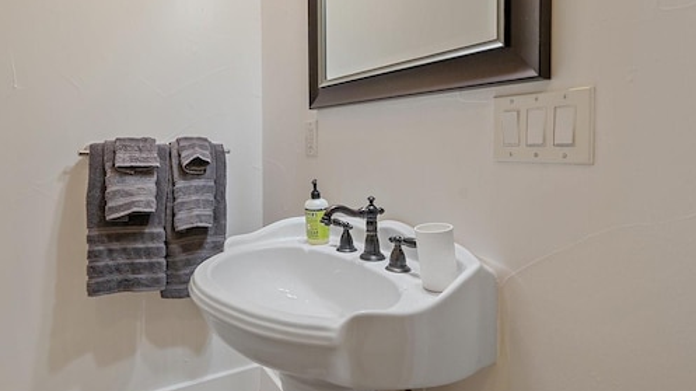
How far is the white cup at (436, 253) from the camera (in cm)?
71.8
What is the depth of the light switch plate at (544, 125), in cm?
64.2
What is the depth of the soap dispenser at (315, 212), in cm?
111.9
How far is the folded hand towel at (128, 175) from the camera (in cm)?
128.8
